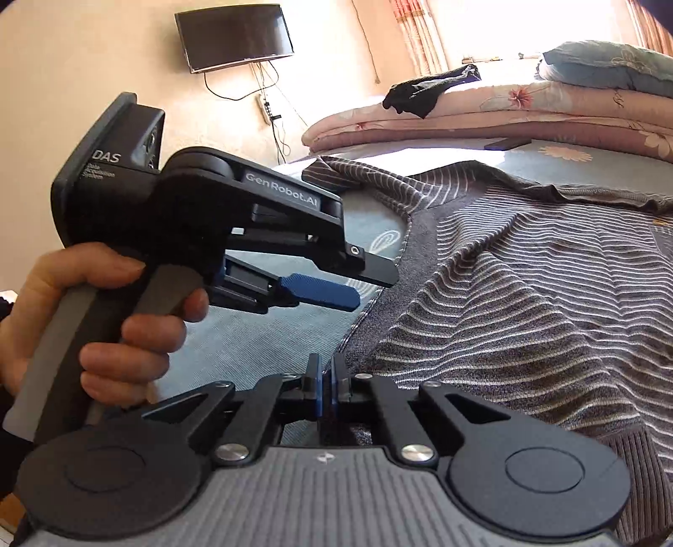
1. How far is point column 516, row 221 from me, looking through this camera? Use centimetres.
32.0 centimetres, roughly.
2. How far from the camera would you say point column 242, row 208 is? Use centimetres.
Close to 11.9 centimetres.
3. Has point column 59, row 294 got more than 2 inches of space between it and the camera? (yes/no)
Yes
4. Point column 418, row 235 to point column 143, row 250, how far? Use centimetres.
roughly 27.9 centimetres
